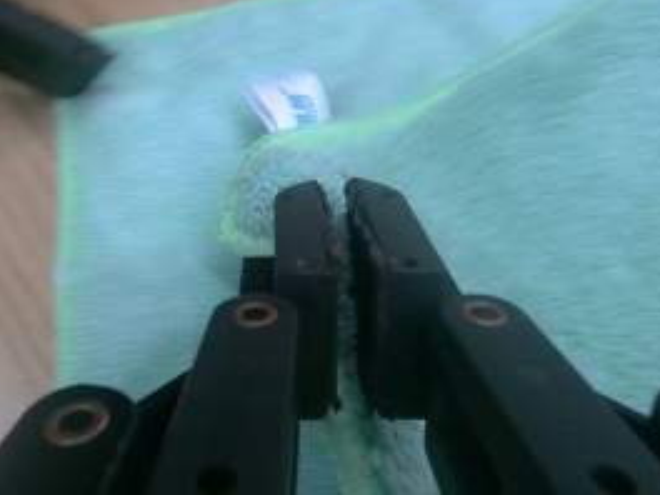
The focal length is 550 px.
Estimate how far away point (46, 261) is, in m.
0.150
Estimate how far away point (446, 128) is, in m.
0.160
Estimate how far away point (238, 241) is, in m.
0.138
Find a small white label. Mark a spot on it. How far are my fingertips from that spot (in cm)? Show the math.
Where the fingertips would meet: pixel (329, 226), depth ~ 11.2 cm
Small white label: pixel (288, 101), depth ~ 16.5 cm
Ahead = object depth - fingertip depth = 16.5 - 11.2 = 5.3 cm
Right of the fingertips ~ -0.8 cm
Down from the fingertips ~ -3.5 cm
Distance = sqrt(ahead**2 + right**2 + down**2) = sqrt(5.3**2 + (-0.8)**2 + (-3.5)**2) = 6.4 cm
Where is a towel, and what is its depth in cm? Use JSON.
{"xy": [551, 68], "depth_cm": 16.6}
